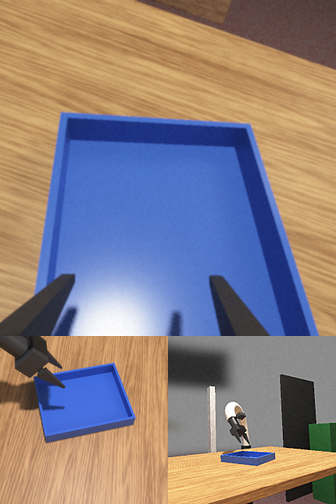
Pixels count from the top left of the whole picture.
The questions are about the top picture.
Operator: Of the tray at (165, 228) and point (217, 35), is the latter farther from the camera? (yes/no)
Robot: Yes
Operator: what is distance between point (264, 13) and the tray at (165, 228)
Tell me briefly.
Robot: The direct distance between point (264, 13) and the tray at (165, 228) works out to 207.8 cm.
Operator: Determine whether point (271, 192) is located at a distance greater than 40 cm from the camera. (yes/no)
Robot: No
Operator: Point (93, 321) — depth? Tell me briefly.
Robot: In this image, the depth of point (93, 321) is roughly 19.4 cm.
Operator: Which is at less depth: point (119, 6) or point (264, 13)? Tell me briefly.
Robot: Of point (264, 13) and point (119, 6), the one nearer the lens is point (119, 6).
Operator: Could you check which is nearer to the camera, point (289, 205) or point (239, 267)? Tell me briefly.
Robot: Depth-wise, of point (289, 205) and point (239, 267), the nearer is point (239, 267).
